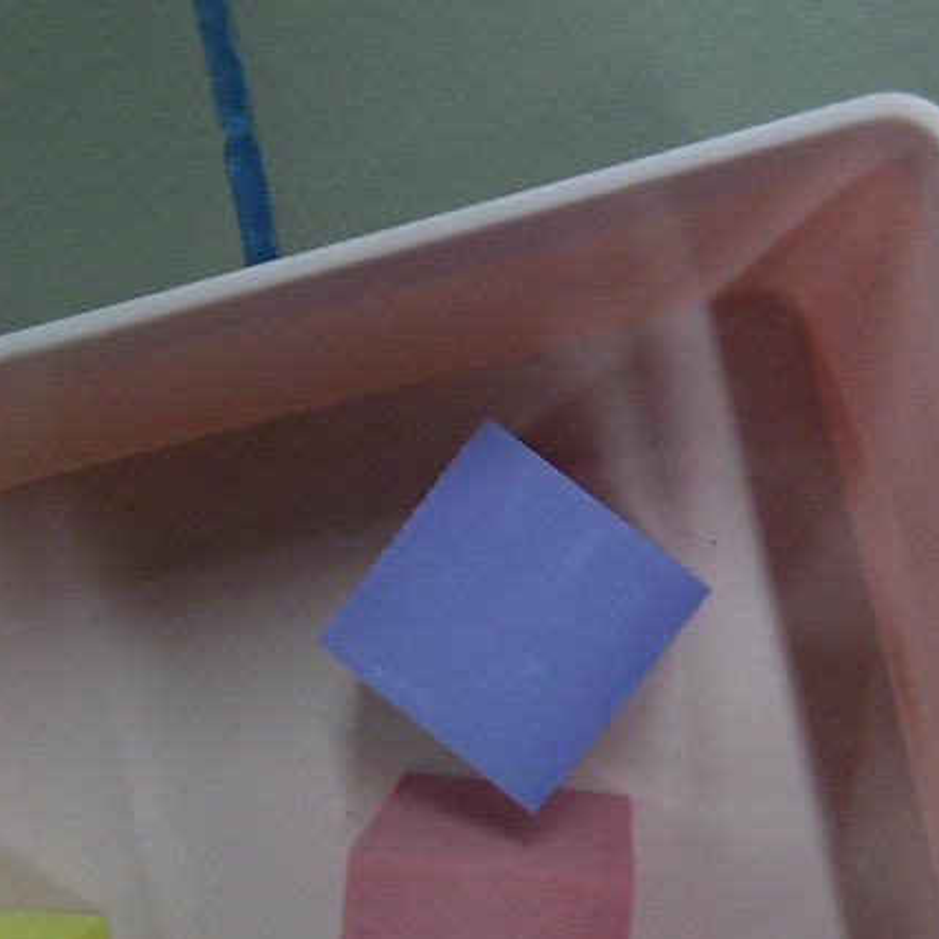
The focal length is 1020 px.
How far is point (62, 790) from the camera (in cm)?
28.9
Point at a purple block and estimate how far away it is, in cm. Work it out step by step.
Pixel: (512, 616)
Edge pixels: (425, 728), (599, 503)
Apparent size = √((599 − 425)² + (728 − 503)²) = 284 px
Actual size ≈ 6.2 cm
Depth = focal length × actual size ÷ apparent size = 1020 × 6.2 ÷ 284 = 22.3 cm
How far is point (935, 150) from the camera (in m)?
0.171
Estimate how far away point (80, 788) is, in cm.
28.9
